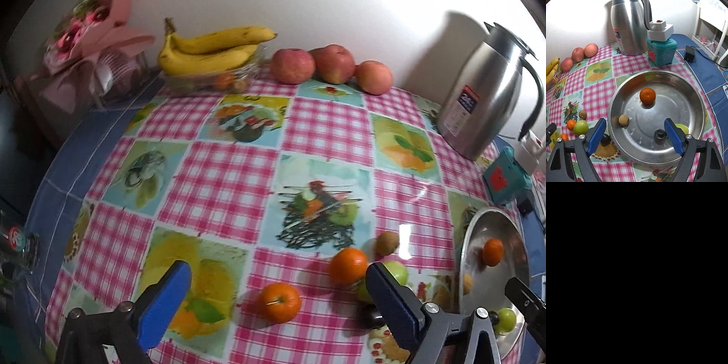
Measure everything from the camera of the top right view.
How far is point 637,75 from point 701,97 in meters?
0.205

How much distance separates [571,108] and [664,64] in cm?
36.3

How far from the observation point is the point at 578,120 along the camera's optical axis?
21.4cm

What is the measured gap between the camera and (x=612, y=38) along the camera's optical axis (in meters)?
0.378

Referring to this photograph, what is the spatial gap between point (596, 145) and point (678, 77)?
0.230 metres

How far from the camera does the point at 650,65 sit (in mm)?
285

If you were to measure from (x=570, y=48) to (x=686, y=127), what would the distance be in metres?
0.595

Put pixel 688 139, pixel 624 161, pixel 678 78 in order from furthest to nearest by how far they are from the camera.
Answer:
pixel 678 78 > pixel 624 161 > pixel 688 139

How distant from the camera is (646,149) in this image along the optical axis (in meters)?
0.164

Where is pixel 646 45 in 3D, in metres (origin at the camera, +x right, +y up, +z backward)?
(0.039, 0.182, -0.310)

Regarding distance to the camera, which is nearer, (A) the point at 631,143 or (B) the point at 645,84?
(A) the point at 631,143

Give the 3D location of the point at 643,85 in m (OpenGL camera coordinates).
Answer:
(0.019, 0.015, -0.238)

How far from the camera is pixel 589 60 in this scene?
34.8cm

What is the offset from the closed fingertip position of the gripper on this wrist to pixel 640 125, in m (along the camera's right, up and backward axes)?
(0.011, -0.038, -0.069)

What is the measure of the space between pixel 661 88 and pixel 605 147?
220 mm

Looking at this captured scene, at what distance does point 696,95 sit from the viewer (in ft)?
0.604

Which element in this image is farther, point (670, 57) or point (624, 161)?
point (670, 57)

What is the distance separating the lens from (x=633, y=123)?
0.655 feet

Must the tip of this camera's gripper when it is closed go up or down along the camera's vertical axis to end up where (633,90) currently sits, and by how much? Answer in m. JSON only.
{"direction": "up", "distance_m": 0.046}

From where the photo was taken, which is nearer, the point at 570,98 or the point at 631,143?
the point at 631,143

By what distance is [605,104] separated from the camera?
0.756 feet

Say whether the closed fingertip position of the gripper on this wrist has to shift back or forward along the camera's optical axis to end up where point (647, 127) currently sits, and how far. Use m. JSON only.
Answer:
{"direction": "forward", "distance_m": 0.064}

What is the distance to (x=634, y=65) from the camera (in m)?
0.291

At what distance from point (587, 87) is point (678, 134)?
0.300 m

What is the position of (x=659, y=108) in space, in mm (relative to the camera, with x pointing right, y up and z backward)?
(58, -43, -211)

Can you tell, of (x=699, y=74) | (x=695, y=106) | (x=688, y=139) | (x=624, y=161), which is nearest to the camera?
(x=688, y=139)

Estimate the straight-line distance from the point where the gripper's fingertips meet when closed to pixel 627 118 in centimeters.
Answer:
6.8
